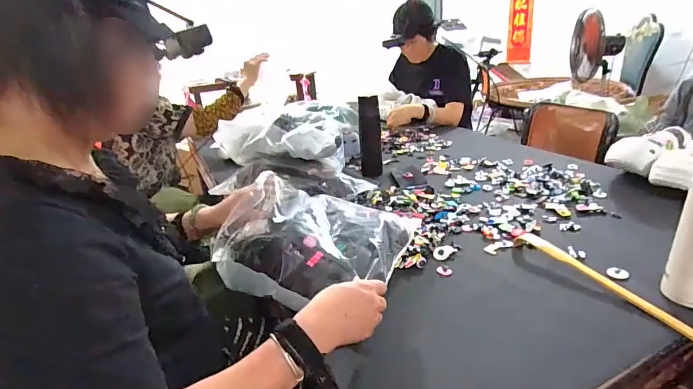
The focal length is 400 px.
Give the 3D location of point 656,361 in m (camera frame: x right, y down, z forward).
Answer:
(0.409, 0.220, 0.525)

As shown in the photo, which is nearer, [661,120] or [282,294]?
[282,294]

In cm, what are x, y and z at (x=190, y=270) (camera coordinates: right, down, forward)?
(-35.6, 17.3, 90.9)

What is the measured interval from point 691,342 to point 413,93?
1.456m

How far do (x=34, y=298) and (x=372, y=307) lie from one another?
1.243 feet

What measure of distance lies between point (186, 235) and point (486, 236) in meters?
0.585

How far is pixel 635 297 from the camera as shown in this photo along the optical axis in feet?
1.935

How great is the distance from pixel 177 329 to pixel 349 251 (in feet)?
0.900

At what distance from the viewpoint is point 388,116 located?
1.619 meters

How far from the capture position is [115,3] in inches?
18.31

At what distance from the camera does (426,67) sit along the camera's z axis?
1757 mm

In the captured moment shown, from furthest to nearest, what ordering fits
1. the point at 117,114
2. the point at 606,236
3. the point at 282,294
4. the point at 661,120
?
the point at 661,120 → the point at 606,236 → the point at 282,294 → the point at 117,114

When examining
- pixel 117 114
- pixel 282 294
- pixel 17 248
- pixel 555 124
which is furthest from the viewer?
pixel 555 124

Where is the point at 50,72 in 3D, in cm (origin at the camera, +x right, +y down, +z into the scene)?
(-32.1, -13.2, 43.2)

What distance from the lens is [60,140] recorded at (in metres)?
0.460

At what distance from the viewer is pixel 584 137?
5.539 feet

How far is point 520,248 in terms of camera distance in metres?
0.748

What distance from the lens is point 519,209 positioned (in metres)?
0.885

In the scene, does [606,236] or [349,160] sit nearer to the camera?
[606,236]

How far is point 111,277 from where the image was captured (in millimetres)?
425

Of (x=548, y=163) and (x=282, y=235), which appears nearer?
(x=282, y=235)

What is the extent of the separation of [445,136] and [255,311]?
97.6 cm

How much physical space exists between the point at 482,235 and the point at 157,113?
3.706ft
